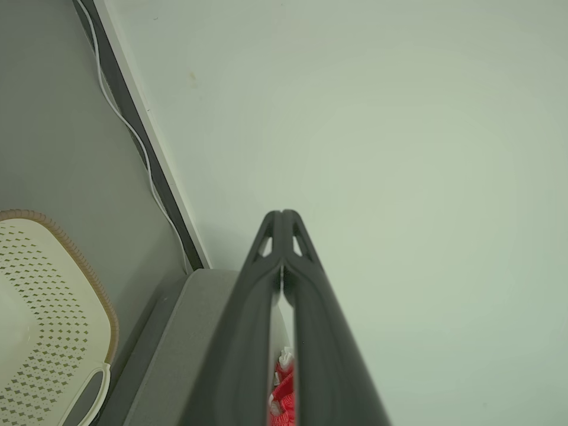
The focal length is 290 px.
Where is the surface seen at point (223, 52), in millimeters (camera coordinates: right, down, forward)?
(-106, -282, 492)

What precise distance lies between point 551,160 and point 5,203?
36.17 inches

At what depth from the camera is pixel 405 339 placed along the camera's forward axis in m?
0.997

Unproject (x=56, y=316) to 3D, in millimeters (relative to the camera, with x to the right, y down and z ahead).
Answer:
(-333, 153, 402)

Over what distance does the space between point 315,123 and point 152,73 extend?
32.6 cm

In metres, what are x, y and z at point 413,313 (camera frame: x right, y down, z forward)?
(0.395, 0.310, 0.904)

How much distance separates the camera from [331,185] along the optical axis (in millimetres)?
647

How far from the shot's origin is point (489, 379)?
1.006 metres

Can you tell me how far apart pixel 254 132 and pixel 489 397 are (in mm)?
1100

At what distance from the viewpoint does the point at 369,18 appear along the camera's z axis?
1.429ft

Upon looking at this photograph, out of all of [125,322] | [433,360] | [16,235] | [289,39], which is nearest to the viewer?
[16,235]

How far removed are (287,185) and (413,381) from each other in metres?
0.995

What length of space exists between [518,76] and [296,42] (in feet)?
1.192

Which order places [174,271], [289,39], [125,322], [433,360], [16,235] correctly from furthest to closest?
[433,360], [174,271], [125,322], [289,39], [16,235]

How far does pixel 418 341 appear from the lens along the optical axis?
3.254 feet

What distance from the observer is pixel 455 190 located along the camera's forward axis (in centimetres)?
61.5

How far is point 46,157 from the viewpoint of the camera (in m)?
0.438

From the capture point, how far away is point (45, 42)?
1.401 ft

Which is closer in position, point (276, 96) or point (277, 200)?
point (276, 96)

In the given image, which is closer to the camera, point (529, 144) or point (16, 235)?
point (16, 235)

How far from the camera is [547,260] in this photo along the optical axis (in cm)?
71.0

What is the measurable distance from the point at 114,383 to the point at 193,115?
0.562 meters

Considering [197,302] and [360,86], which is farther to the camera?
[197,302]
